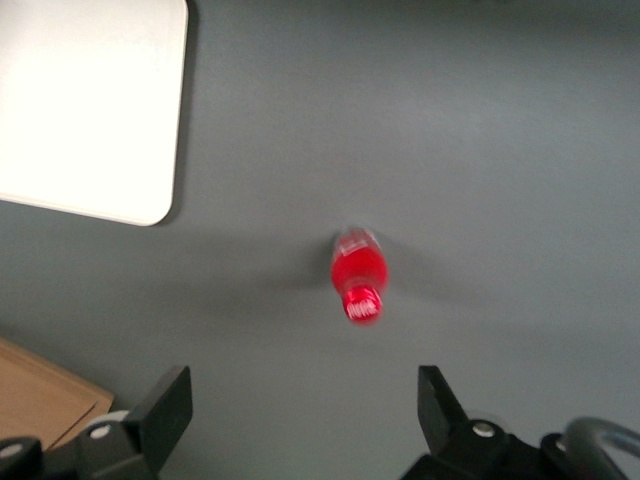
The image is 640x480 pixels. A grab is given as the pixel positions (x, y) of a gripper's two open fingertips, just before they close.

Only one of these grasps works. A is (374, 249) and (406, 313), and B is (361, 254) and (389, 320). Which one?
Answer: B

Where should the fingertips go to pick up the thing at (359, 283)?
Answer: [[328, 292], [387, 279]]

